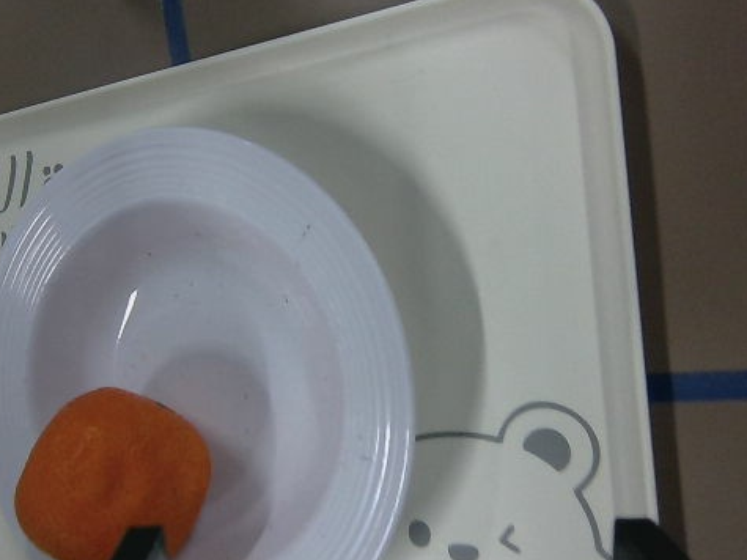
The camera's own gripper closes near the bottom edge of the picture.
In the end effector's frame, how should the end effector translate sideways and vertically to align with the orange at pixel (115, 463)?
left by 9.4 cm and down by 2.7 cm
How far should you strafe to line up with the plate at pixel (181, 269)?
left by 8.1 cm
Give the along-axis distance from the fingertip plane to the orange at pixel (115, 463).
11.5 cm
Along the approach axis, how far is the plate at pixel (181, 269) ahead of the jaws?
18.3 cm
